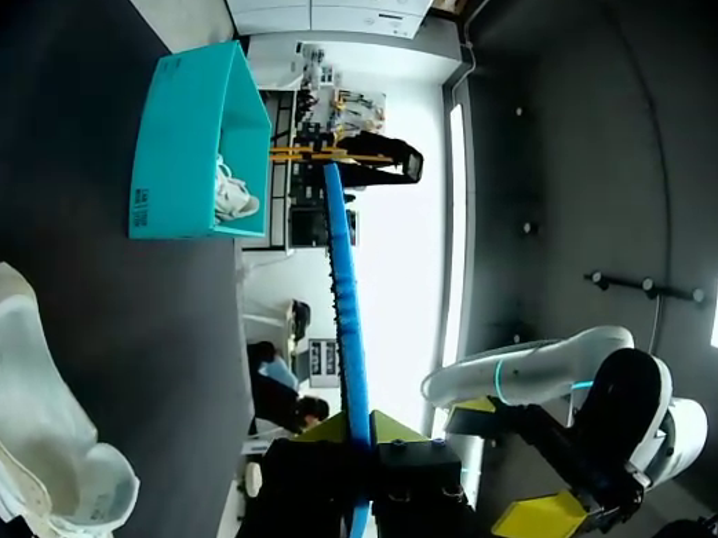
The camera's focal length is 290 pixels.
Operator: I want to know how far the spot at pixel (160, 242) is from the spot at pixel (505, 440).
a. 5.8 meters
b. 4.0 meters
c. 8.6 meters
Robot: b
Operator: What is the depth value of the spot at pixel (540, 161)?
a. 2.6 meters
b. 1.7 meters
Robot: a
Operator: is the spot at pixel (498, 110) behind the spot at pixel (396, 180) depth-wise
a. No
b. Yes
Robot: b
